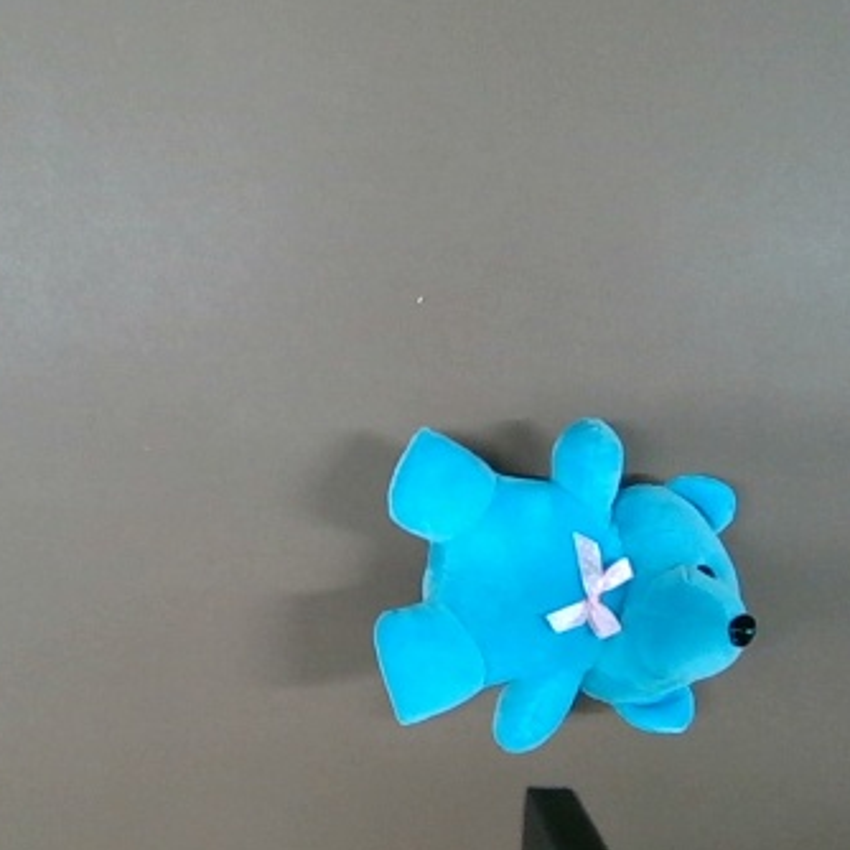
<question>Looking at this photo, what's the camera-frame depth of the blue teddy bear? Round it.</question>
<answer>48 centimeters</answer>
